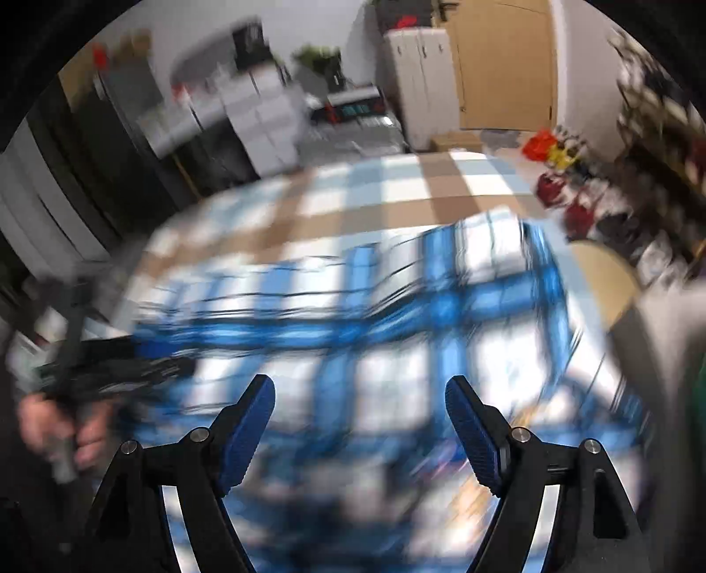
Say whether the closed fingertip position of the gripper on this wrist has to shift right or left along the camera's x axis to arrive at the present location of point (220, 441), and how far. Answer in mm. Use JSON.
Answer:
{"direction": "left", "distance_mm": 43}

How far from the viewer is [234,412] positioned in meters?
0.08

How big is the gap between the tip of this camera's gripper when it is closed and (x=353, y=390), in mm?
78

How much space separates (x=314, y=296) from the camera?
25.6 centimetres

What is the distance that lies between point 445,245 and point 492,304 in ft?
0.22

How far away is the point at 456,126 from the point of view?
110.4 centimetres

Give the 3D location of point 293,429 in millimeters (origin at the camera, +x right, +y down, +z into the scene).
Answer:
(-53, 97, 191)

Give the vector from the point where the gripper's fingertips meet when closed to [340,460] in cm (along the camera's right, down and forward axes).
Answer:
(-1.5, 7.4, 4.0)

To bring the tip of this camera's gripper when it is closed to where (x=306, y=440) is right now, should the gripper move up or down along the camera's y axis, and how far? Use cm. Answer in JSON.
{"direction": "down", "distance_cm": 6.6}

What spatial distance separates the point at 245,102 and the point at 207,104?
243 millimetres

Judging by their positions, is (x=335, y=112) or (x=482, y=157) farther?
(x=335, y=112)

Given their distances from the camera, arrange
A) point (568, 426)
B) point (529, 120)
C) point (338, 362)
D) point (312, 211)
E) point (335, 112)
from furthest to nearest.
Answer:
point (529, 120), point (335, 112), point (312, 211), point (338, 362), point (568, 426)

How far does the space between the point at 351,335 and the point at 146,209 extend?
2.14 metres

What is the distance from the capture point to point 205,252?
0.39 meters

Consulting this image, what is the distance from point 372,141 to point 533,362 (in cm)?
115.4

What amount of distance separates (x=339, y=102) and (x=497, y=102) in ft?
3.95

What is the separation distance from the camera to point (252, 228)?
1.313 ft

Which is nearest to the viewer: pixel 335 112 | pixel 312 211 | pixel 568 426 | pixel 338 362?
pixel 568 426

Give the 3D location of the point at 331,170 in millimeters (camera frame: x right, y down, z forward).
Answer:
(-56, -257, 475)

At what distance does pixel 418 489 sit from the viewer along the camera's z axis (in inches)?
5.74

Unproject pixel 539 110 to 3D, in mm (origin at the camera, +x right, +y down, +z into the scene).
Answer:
(1282, -1391, 1252)

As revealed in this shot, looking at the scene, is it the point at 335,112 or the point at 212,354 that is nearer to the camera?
the point at 212,354

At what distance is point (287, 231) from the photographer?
37.0 cm

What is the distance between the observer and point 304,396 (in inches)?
8.12

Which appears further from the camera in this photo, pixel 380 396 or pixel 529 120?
pixel 529 120

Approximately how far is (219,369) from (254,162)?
151.4 cm

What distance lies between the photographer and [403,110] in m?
1.07
